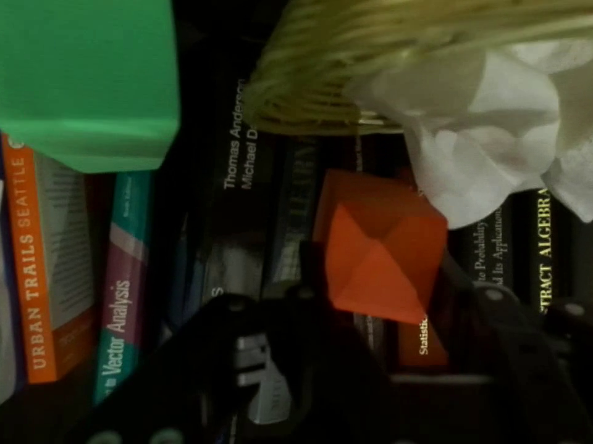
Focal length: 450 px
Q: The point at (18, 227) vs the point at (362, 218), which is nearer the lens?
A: The point at (362, 218)
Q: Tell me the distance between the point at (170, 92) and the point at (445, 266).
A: About 0.100 m
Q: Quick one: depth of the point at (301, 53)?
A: About 0.123 m
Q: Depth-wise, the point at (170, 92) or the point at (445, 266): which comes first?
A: The point at (170, 92)
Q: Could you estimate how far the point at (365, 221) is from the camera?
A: About 0.143 m
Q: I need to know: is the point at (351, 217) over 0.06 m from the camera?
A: Yes
